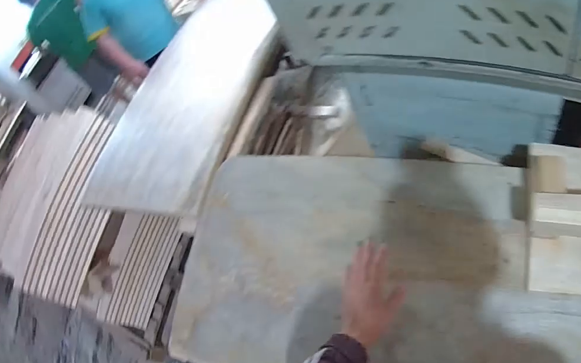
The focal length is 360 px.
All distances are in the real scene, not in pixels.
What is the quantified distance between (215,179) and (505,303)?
0.67m

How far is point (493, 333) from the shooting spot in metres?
0.47

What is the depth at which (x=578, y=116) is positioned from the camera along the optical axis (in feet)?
1.80

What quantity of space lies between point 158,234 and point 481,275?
146.9cm

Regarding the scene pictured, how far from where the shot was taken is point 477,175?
62.7 cm

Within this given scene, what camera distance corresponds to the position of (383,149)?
0.98 m

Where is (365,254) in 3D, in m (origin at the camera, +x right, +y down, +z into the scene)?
(0.118, 0.116, 0.560)

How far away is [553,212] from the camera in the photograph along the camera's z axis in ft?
1.33

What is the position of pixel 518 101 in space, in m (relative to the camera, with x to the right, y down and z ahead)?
(0.437, -0.175, 0.603)

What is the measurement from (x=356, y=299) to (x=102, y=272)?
1.34 meters

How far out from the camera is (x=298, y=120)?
1.74 meters

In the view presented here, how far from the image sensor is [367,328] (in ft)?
1.54

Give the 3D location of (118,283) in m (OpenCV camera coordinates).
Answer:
(-0.809, 0.419, 1.478)

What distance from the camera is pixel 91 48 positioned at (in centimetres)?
286.0

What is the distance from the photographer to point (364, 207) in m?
0.67
